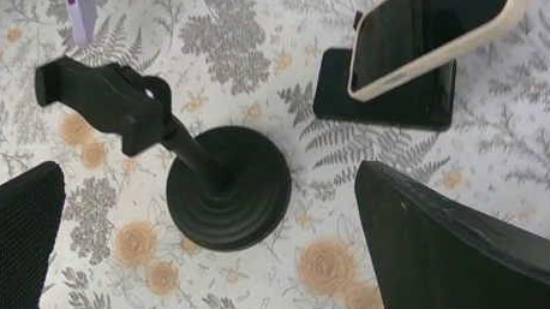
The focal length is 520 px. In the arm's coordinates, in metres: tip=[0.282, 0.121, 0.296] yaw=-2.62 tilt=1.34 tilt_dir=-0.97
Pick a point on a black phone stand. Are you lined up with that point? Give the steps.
Black phone stand: at (416, 105)
Going straight down, the gripper lands at: (337, 292)
Gap right in the picture ≈ 0.080 m
Gap up in the picture ≈ 0.145 m
Picture right, in the arm's axes = (cos(yaw), sin(yaw)) = (cos(-2.62), sin(-2.62)) = (-0.867, -0.498)
Picture up, in the arm's axes = (-sin(yaw), cos(yaw)) = (0.498, -0.867)
Move = gap right * picture right + gap up * picture up = 0.080 * (-0.867, -0.498) + 0.145 * (0.498, -0.867) = (0.003, -0.166) m
Goal = tip + move = (0.282, 0.121) + (0.003, -0.166) = (0.285, -0.045) m
Length of the move = sqrt(0.003^2 + (-0.166)^2) = 0.166 m
Lined up (within 0.02 m)? 0.166 >= 0.02, so no
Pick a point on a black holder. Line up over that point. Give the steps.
Black holder: at (228, 179)
Going straight down, the gripper lands at: (337, 292)
Gap right in the picture ≈ -0.081 m
Gap up in the picture ≈ 0.094 m
Picture right, in the arm's axes = (cos(yaw), sin(yaw)) = (cos(-2.62), sin(-2.62)) = (-0.867, -0.498)
Picture up, in the arm's axes = (-sin(yaw), cos(yaw)) = (0.498, -0.867)
Move = gap right * picture right + gap up * picture up = -0.081 * (-0.867, -0.498) + 0.094 * (0.498, -0.867) = (0.117, -0.041) m
Goal = tip + move = (0.282, 0.121) + (0.117, -0.041) = (0.399, 0.080) m
Length of the move = sqrt(0.117^2 + (-0.041)^2) = 0.124 m
Lined up already (within 0.02 m)? 0.124 >= 0.02, so no
